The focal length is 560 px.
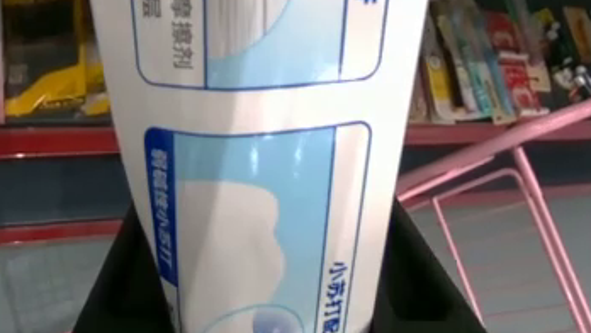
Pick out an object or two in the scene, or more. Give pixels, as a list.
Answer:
- white toothpaste box (247, 121)

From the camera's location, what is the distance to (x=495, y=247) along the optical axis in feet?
5.222

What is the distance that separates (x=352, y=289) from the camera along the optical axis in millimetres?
76

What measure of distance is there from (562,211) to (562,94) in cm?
70.7

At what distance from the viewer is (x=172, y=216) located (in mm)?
67

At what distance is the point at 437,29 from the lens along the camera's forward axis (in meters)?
0.950

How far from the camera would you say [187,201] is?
0.067 meters

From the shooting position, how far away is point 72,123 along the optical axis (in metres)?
0.637

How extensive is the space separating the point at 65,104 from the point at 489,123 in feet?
2.288

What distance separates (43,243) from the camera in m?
0.991

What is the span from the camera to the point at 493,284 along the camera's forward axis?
5.193 ft

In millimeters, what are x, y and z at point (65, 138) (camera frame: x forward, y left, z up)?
(643, 281, 33)

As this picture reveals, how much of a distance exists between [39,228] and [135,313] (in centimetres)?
98.5

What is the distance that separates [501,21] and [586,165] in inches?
30.78

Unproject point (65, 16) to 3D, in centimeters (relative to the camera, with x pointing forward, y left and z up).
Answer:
(62.8, 27.4, 17.8)
